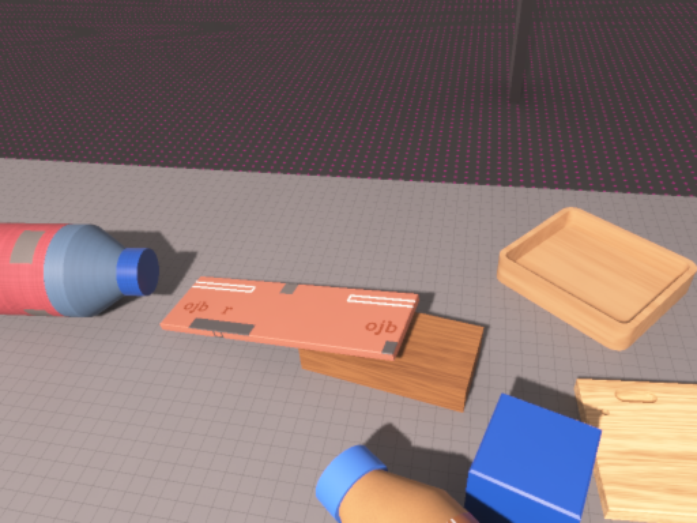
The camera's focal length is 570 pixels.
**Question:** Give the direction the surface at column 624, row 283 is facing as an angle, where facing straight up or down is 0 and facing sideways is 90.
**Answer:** 0°.

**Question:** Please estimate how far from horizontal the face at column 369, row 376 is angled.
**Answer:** 90°.

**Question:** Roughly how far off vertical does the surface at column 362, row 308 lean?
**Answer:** 80°.

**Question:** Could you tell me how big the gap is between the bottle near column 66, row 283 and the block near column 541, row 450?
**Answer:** 21.8 centimetres.

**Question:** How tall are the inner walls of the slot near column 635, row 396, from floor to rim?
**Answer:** 0.5 centimetres.

